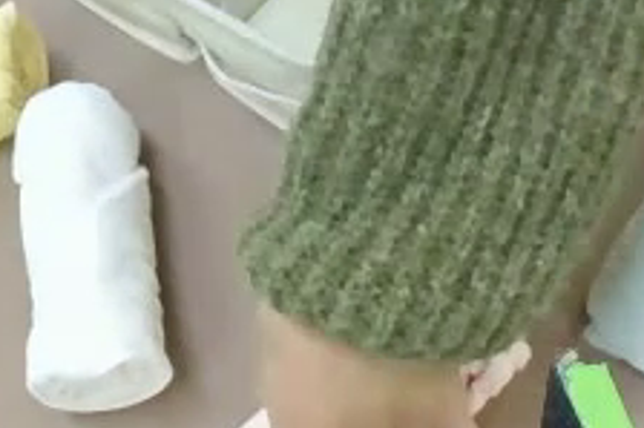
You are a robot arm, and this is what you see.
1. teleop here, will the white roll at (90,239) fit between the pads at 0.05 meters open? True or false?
False
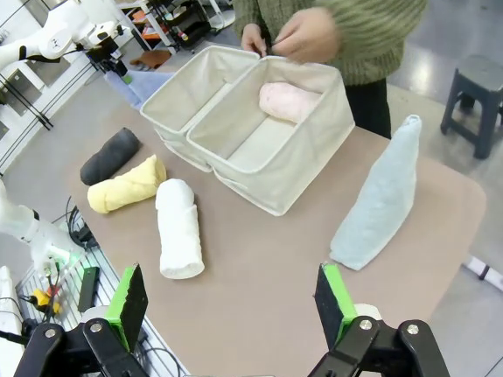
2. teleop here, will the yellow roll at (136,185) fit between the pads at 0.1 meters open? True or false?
True
